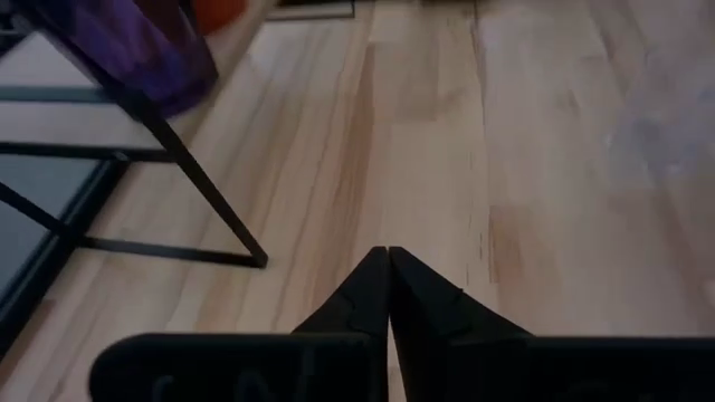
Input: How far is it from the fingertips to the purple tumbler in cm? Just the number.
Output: 16.8
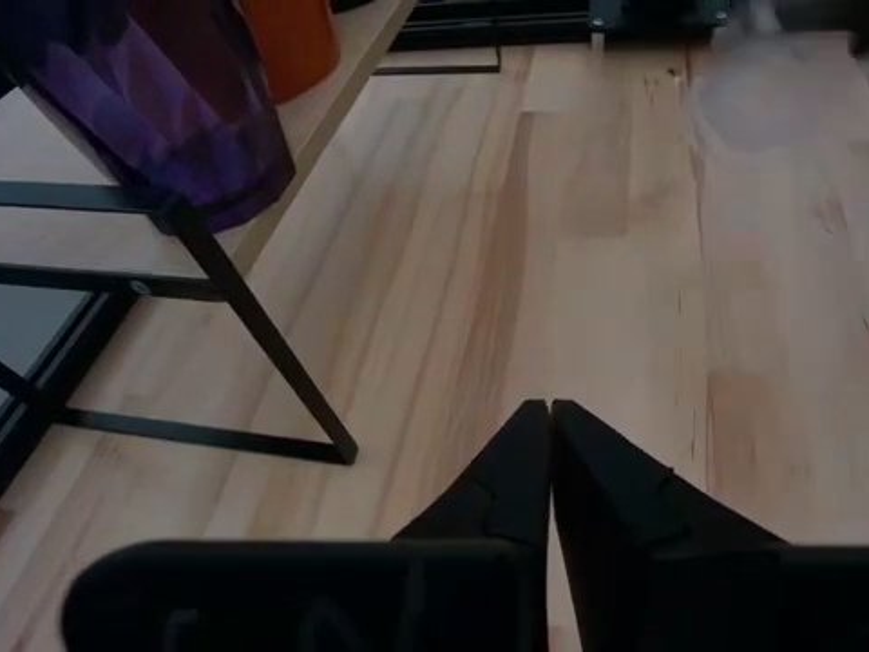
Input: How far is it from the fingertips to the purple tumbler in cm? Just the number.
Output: 16.8
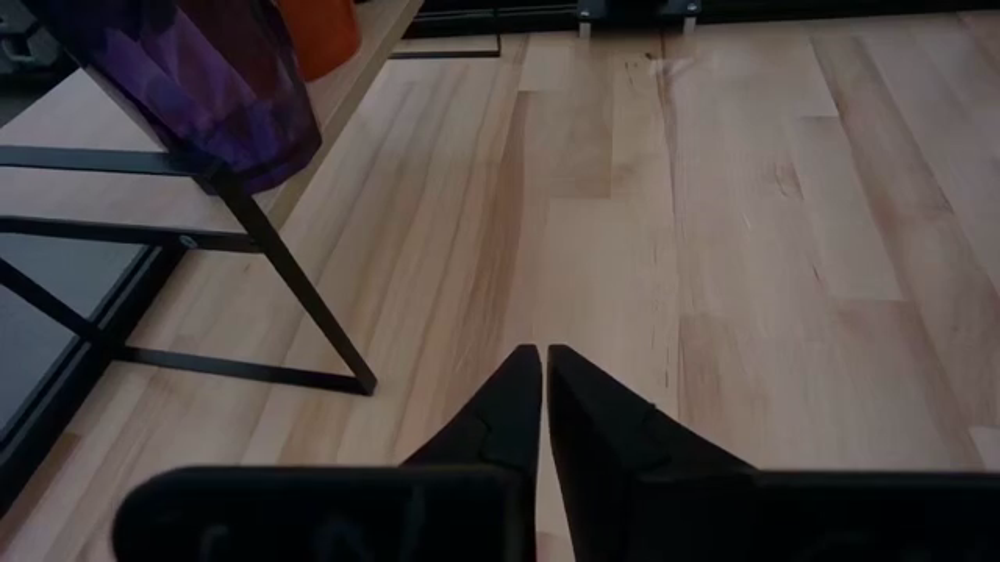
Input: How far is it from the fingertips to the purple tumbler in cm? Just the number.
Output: 16.9
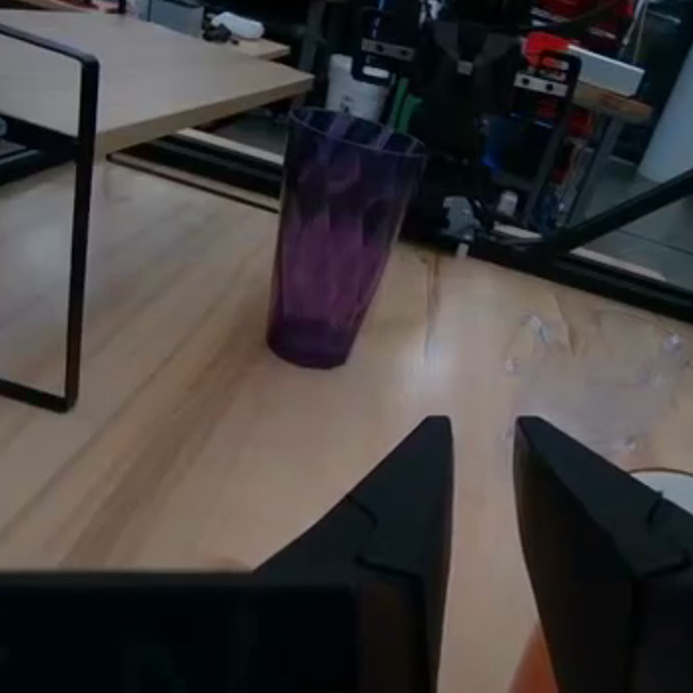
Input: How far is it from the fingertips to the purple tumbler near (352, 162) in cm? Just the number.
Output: 29.3
